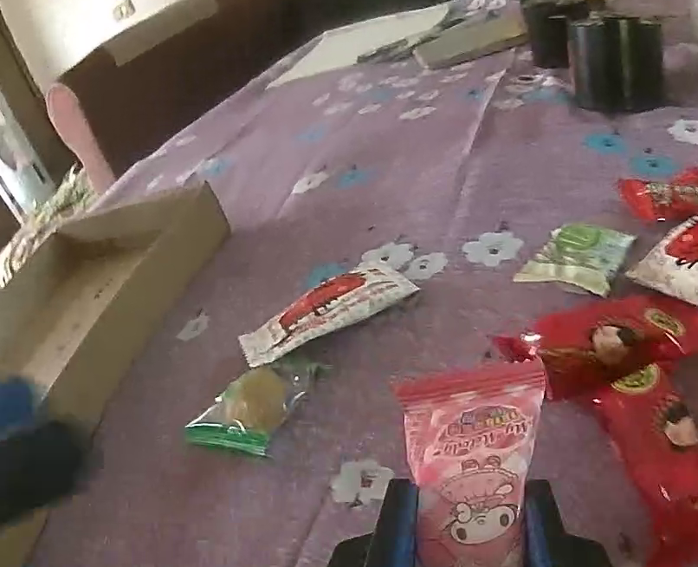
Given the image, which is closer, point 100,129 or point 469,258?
point 469,258

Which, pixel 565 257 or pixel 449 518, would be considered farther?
pixel 565 257

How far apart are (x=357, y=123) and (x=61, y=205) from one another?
2.34 metres

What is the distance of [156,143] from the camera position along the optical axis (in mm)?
1447

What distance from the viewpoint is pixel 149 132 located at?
1.42 metres

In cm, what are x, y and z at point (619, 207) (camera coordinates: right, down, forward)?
(11.5, -3.6, 21.0)

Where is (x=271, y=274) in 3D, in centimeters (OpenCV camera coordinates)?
(-4.0, -0.5, 27.3)

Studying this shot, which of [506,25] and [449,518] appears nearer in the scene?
[449,518]

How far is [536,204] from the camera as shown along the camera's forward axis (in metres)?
0.23

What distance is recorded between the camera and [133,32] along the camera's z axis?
4.411 ft

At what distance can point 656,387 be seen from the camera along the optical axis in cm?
12.3

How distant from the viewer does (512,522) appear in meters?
0.10

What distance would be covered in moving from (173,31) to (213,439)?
1.56m

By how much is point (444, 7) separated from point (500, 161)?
449 mm

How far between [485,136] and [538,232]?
10.2 cm

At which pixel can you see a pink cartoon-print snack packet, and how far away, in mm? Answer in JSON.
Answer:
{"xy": [470, 446], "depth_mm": 118}

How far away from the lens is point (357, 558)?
8.8 cm

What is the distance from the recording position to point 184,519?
0.17m
